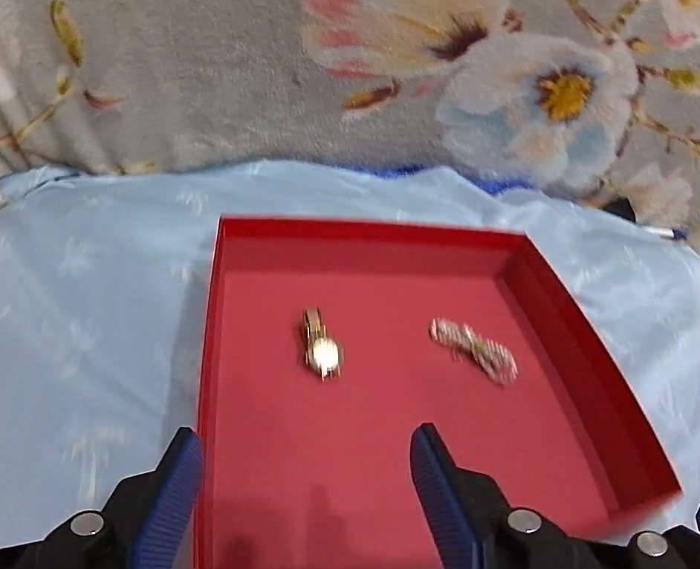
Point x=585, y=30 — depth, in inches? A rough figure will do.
14 in
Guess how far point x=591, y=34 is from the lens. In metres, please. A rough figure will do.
0.35 m
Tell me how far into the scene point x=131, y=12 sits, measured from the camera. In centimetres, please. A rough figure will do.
31 cm
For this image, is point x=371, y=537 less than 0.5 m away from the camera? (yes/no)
yes
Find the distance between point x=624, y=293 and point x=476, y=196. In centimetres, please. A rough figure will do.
17 cm
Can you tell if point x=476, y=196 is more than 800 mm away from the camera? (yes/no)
no
